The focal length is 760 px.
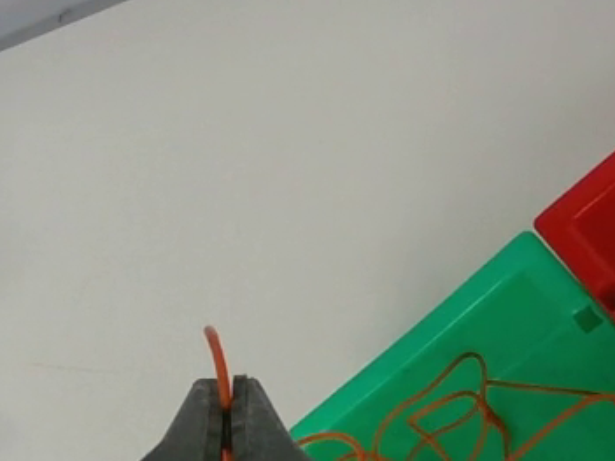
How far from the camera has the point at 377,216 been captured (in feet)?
1.23

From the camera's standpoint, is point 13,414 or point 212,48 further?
point 13,414

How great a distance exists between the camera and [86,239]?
19.91 inches

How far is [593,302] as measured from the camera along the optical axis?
23.1 centimetres

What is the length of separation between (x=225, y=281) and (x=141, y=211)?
0.09 m

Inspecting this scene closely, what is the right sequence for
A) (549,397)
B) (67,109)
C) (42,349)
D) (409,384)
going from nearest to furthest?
(409,384) < (549,397) < (42,349) < (67,109)

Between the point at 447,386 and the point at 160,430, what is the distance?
20.5cm

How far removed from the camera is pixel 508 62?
35.5 centimetres

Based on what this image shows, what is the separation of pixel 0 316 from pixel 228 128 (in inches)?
9.55

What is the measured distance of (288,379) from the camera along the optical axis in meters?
0.38

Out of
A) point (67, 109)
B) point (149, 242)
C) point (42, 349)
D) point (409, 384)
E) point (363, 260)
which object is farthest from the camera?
point (67, 109)

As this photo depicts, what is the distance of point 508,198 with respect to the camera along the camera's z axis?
0.34 meters

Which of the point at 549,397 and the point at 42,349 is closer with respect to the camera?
the point at 549,397

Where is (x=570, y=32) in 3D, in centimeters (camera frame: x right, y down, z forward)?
(11.0, -8.3, 34.1)

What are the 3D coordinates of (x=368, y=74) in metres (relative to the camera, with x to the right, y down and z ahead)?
(0.030, -0.078, 0.399)

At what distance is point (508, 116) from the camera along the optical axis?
0.35 metres

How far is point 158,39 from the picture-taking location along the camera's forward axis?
0.51 meters

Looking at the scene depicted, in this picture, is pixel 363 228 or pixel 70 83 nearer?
pixel 363 228

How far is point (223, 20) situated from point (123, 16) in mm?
101

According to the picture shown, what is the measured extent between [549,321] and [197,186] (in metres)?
0.26

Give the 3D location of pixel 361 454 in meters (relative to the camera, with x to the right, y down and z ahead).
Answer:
(0.020, 0.086, 0.285)

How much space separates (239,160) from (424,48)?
12.0 centimetres

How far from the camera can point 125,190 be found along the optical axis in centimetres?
49.3
